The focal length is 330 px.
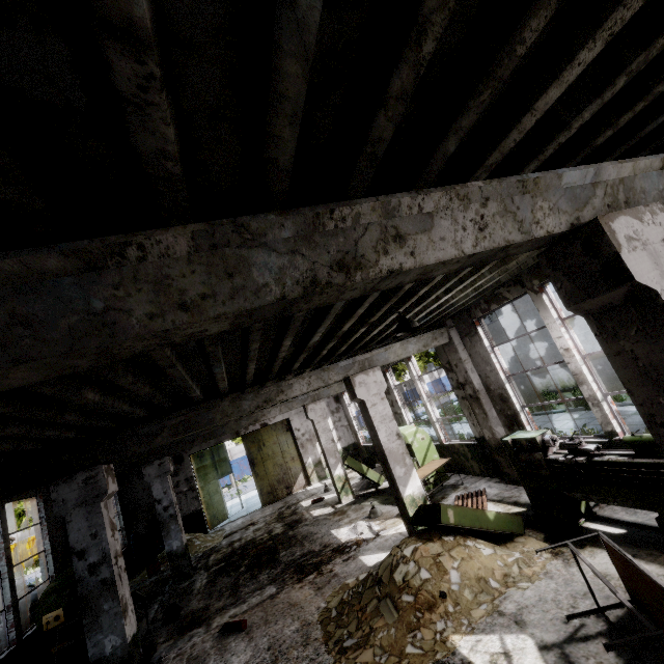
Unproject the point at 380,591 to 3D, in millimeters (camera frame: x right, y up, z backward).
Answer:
(817, -4403, -5625)

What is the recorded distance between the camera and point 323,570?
7.82 m

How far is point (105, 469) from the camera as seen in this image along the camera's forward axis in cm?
620

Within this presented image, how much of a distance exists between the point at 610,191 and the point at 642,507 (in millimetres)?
4800

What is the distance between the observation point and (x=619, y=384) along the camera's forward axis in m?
13.7

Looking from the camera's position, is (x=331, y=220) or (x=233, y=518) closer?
(x=331, y=220)

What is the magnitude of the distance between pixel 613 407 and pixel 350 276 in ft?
22.4

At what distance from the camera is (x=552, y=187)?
95.3 inches

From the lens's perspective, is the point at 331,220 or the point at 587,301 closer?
the point at 331,220

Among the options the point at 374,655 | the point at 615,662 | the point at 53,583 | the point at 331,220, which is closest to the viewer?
the point at 331,220

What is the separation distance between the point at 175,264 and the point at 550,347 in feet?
66.4

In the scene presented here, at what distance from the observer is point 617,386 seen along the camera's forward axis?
44.9ft

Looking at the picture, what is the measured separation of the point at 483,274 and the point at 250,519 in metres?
15.7

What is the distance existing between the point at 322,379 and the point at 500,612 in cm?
495

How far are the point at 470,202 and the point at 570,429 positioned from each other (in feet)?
40.9

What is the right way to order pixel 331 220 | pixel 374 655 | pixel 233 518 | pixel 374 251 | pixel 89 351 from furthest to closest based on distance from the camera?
pixel 233 518 → pixel 374 655 → pixel 374 251 → pixel 331 220 → pixel 89 351

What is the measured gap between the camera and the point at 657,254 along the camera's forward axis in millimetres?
2469

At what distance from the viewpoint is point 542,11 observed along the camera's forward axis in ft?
4.45

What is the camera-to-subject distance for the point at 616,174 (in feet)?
8.78

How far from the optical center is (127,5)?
89cm

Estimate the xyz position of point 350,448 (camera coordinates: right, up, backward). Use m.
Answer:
(1.06, -6.84, -19.47)

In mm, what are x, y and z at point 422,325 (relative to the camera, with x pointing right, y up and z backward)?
(2373, 176, -8680)

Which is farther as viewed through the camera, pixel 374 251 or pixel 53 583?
pixel 53 583
